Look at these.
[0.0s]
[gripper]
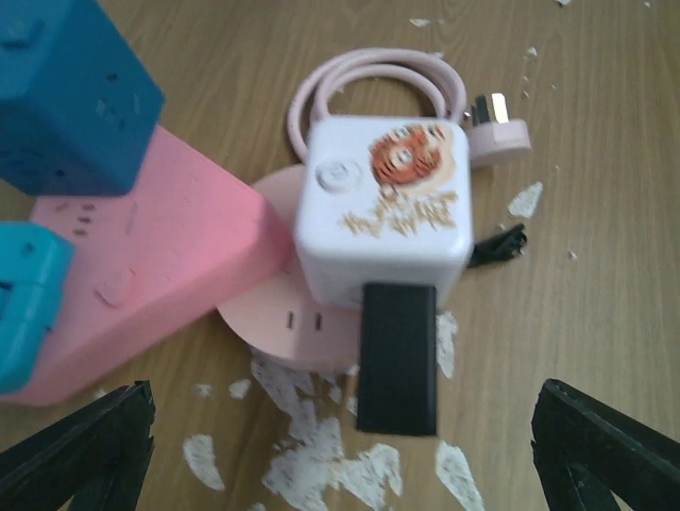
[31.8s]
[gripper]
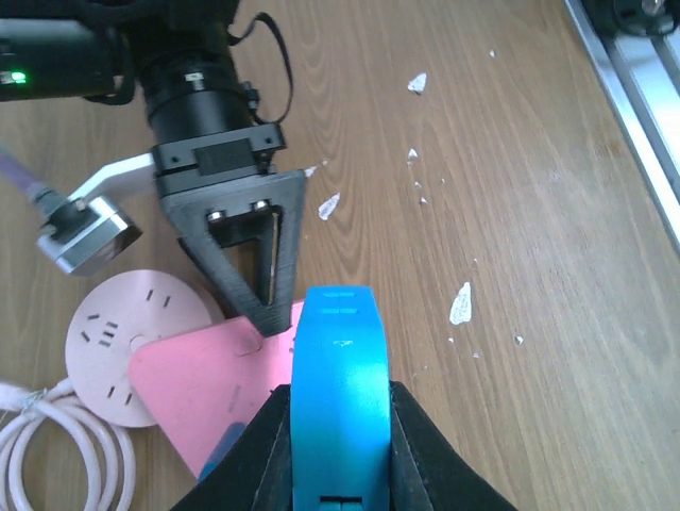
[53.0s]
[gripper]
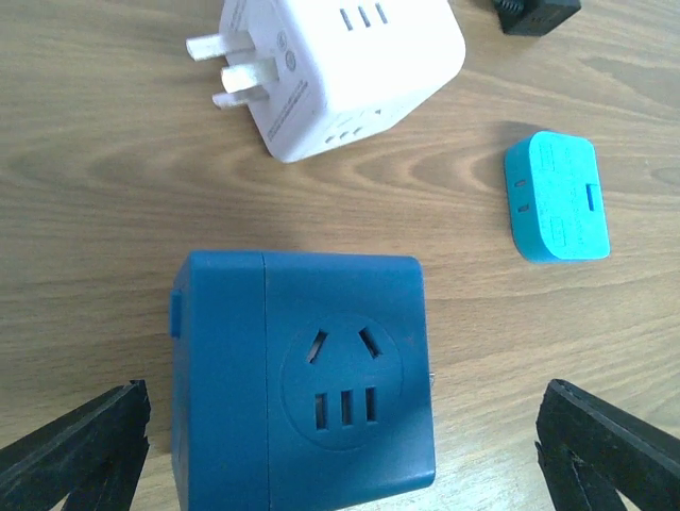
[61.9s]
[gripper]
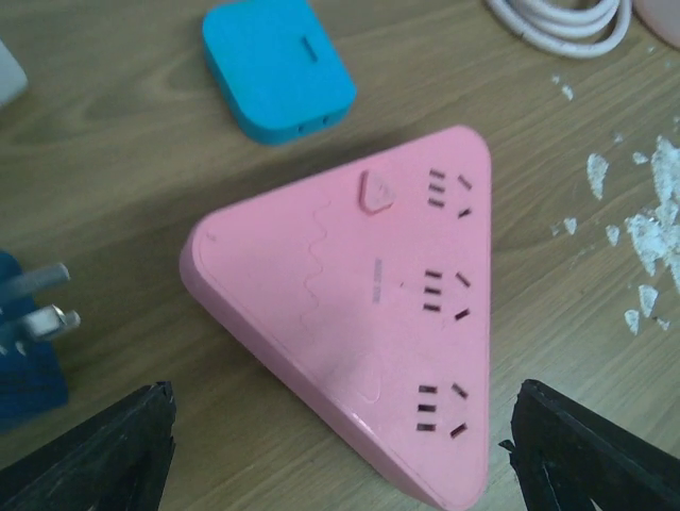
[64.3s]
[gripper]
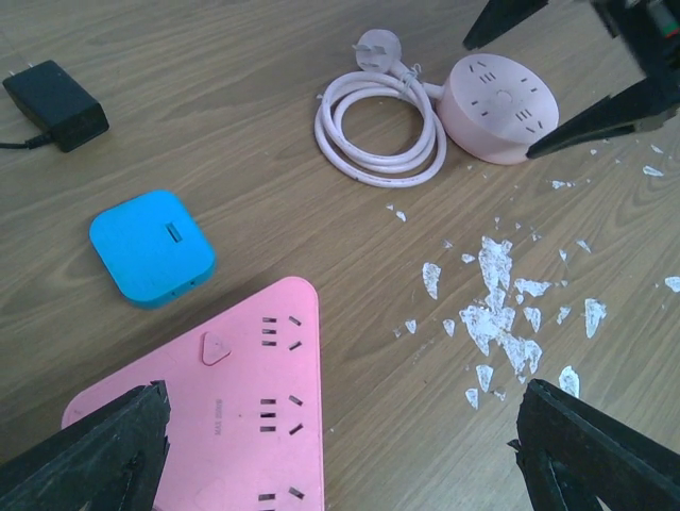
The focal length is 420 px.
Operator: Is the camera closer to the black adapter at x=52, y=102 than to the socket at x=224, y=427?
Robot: Nope.
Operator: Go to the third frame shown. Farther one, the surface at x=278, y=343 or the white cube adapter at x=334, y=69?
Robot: The white cube adapter at x=334, y=69 is further away.
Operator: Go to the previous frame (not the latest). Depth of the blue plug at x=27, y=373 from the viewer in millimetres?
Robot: Maybe 134 mm.
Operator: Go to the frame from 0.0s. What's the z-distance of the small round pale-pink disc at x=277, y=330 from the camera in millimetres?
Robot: 185 mm from the camera.
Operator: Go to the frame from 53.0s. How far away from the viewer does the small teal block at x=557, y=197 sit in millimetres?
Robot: About 203 mm.
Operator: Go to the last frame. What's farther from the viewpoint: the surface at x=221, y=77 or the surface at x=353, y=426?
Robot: Probably the surface at x=221, y=77.
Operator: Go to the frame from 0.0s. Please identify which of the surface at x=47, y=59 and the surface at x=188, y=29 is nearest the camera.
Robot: That's the surface at x=47, y=59.
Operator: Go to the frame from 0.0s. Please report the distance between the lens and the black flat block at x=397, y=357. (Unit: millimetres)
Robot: It's about 133 mm away.
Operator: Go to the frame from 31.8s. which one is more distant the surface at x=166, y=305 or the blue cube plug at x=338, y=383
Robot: The farther one is the surface at x=166, y=305.
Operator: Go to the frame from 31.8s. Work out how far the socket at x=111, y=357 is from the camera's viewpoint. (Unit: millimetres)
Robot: Estimated at 267 mm.
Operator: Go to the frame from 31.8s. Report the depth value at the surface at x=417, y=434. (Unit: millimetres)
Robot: Around 68 mm.
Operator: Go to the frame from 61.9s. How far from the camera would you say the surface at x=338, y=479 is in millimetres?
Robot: That's 166 mm.
